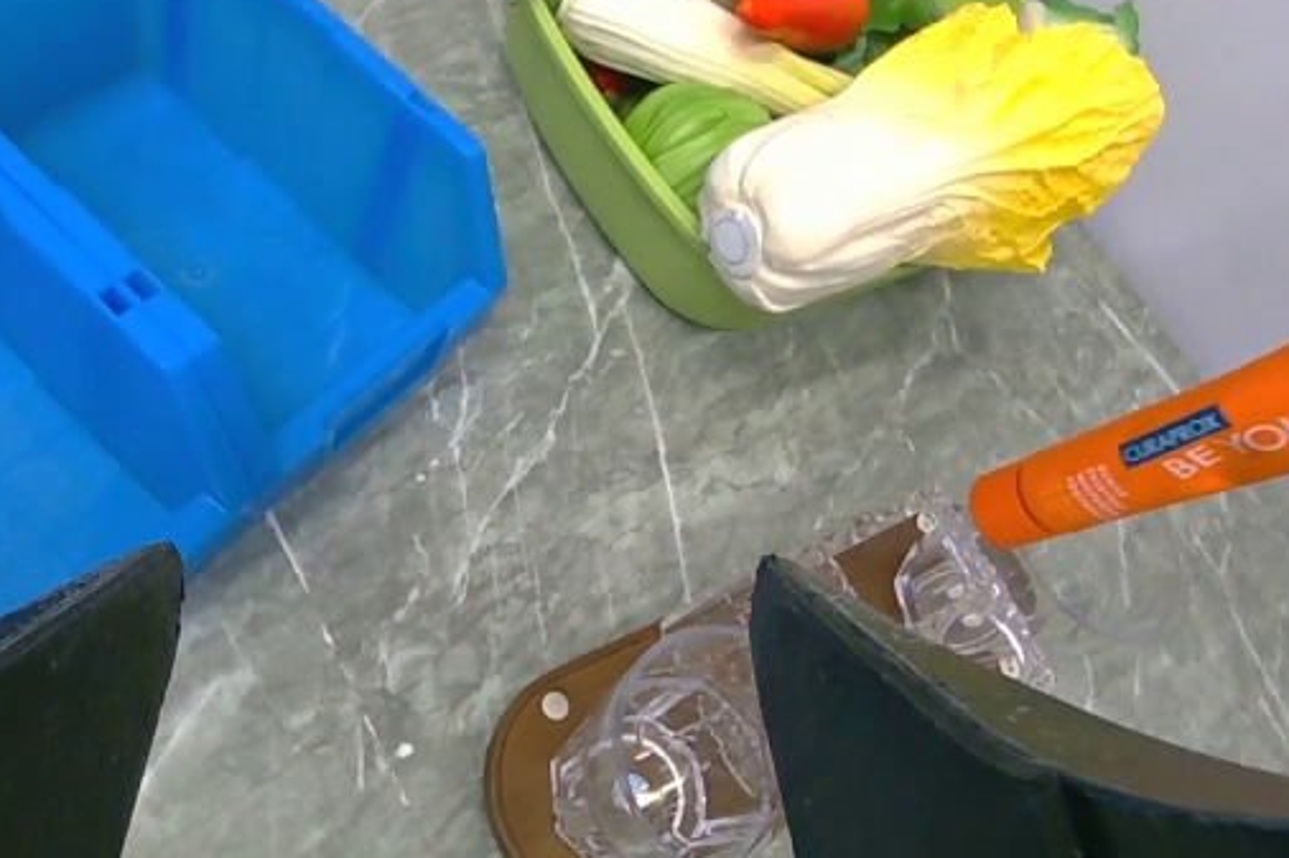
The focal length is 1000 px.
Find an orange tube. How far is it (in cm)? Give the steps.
Location: (1246, 426)
Endpoints: (1140, 410), (1179, 499)
Size in the image = √((1179 - 1140)² + (499 - 410)²) = 97 px
Physical size ≈ 2.9 cm
Distance from the camera = focal length × physical size / size in the image = 1000 × 2.9 / 97 = 29.9 cm
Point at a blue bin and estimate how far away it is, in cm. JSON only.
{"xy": [85, 235], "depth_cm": 33.2}
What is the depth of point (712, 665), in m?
0.333
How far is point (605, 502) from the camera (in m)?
0.478
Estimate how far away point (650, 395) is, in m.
0.513
